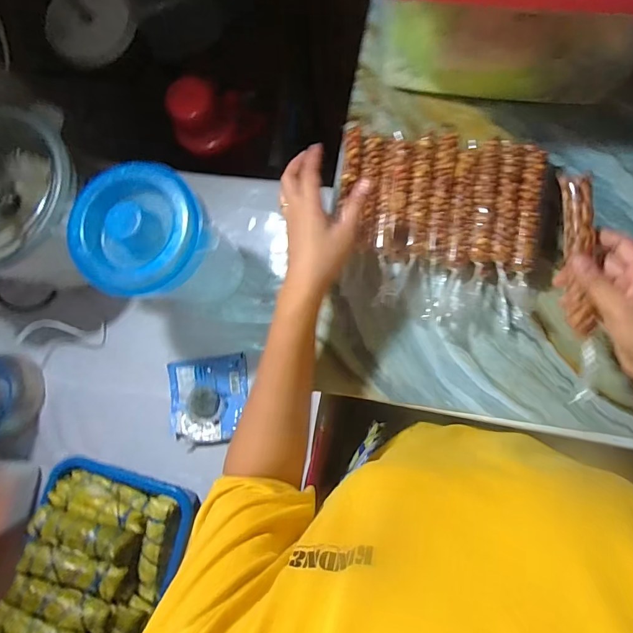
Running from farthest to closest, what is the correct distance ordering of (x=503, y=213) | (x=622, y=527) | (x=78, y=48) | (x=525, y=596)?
(x=78, y=48), (x=503, y=213), (x=622, y=527), (x=525, y=596)

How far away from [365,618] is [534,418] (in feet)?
1.021

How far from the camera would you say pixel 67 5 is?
2.978 feet

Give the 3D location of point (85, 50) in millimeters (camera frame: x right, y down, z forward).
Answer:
(-522, -609, 945)

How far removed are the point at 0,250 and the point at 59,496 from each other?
356 millimetres

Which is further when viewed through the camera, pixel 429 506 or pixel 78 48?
pixel 78 48

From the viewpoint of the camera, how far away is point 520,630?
19.4 cm

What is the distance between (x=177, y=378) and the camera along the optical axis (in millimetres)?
708

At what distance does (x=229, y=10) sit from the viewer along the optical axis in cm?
88.6

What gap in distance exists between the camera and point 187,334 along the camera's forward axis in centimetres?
74.6

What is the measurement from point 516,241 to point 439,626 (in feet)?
1.215

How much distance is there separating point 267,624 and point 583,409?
0.386m

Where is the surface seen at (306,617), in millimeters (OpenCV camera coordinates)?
(-5, 164, 228)

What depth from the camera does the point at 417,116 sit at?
0.506m

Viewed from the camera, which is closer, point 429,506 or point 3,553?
point 429,506

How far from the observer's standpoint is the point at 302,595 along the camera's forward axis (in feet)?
0.790

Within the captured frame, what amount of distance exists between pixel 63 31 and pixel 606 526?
127.1cm

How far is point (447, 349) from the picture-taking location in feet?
1.529

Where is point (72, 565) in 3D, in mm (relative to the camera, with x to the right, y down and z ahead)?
(-319, 327, 573)

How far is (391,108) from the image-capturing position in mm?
514

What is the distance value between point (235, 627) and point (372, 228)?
39.0 centimetres

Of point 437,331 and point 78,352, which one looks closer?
point 437,331

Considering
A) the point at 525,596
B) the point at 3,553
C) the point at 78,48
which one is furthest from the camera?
the point at 78,48
